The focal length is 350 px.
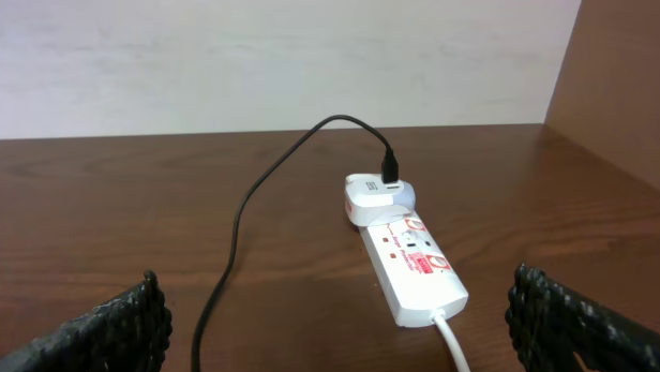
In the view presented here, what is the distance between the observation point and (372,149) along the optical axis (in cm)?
56.0

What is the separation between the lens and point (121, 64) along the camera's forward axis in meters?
0.513

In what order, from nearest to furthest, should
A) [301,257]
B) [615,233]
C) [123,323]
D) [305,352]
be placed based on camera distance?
[123,323] → [305,352] → [301,257] → [615,233]

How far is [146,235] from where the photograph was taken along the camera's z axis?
364 millimetres

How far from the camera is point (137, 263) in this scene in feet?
1.086

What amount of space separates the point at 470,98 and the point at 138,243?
22.92 inches

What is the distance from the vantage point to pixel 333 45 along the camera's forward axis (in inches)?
21.74

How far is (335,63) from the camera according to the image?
0.568m

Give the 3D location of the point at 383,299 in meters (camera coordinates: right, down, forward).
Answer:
(0.046, 0.099, 0.304)

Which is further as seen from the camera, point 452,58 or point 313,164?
point 452,58

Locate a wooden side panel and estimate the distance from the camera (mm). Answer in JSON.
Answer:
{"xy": [628, 88], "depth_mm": 511}

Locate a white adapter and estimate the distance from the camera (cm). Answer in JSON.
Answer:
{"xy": [377, 195], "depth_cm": 34.4}

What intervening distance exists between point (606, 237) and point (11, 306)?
587mm

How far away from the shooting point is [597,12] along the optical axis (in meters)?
0.552

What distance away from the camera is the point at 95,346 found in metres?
0.069

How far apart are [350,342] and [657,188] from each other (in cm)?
50.8

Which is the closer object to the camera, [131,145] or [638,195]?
[638,195]

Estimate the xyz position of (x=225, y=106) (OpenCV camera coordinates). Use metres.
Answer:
(-0.172, -0.131, 0.572)

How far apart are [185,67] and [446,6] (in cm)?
42.2
